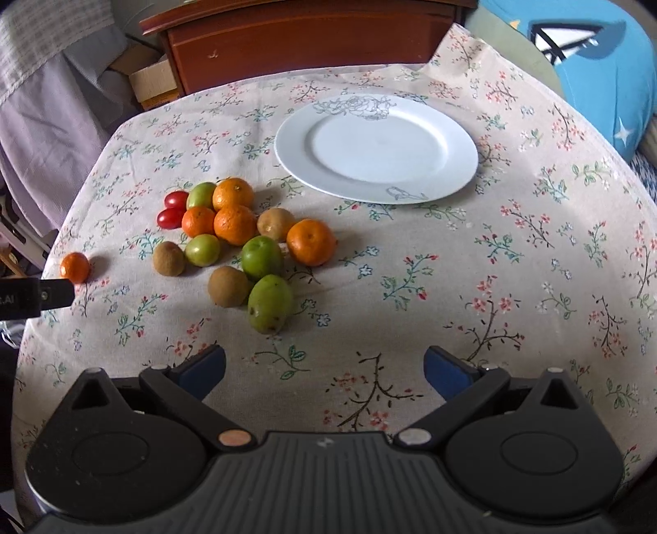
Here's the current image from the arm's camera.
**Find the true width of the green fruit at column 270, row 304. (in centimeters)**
2.8 centimeters

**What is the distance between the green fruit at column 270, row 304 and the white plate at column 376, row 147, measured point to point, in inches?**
8.0 inches

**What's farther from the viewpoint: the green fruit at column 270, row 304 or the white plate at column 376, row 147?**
the white plate

